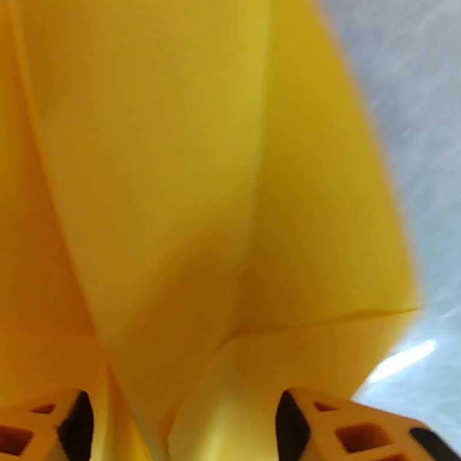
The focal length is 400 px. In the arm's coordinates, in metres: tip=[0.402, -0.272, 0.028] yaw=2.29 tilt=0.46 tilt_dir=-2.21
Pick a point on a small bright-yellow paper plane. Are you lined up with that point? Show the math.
Small bright-yellow paper plane: at (154, 215)
Where the gripper would land: (154, 377)
Error right in the image ≈ 0.000 m
Error up in the image ≈ 0.043 m
Image right, in the arm's axes = (cos(yaw), sin(yaw)) = (cos(2.29), sin(2.29)) = (-0.659, 0.752)
Image up, in the arm's axes = (-sin(yaw), cos(yaw)) = (-0.752, -0.659)
Move = error right × image right + error up × image up = 0.000 × (-0.659, 0.752) + 0.043 × (-0.752, -0.659) = (-0.032, -0.028) m
Target = tip + move = (0.402, -0.272) + (-0.032, -0.028) = (0.370, -0.300) m
Distance to move = √((-0.032)² + (-0.028)²) = 0.043 m
Lined up (within 0.02 m)? 0.043 ≥ 0.02, so no
